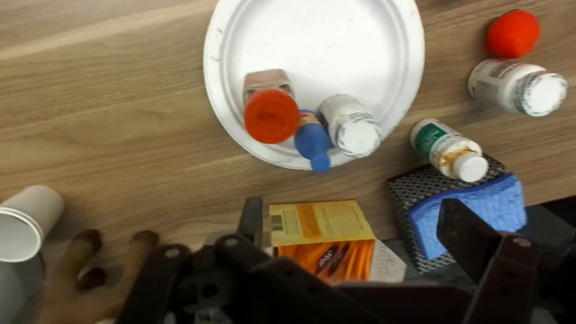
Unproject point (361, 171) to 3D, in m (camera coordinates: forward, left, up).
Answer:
(0.404, -0.088, -0.009)

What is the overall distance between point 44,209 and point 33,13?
193 millimetres

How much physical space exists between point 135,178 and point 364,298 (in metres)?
0.350

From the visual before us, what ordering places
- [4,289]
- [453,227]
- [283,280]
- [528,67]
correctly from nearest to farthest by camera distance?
[283,280]
[453,227]
[528,67]
[4,289]

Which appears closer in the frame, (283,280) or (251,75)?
(283,280)

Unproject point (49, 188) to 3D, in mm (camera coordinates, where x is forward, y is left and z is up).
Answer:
(373, 271, -27)

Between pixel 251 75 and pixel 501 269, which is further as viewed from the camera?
pixel 251 75

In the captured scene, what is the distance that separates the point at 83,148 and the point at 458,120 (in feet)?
1.391

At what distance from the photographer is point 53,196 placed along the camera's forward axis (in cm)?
36.9

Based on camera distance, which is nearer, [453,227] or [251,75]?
[453,227]

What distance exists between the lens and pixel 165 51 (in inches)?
12.83

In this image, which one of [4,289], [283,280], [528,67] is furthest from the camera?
[4,289]

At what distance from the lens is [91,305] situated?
316 mm

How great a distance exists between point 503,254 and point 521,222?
302 mm

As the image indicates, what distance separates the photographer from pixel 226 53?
32.0 centimetres

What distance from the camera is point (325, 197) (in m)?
0.415

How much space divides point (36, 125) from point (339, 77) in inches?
12.58

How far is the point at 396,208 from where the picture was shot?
15.34 inches

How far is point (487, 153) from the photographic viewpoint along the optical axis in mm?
410

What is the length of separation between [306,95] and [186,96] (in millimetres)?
127

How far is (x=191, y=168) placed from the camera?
381 millimetres

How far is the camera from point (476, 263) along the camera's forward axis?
0.425 feet

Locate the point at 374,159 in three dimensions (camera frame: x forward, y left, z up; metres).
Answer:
(0.399, -0.102, 0.006)
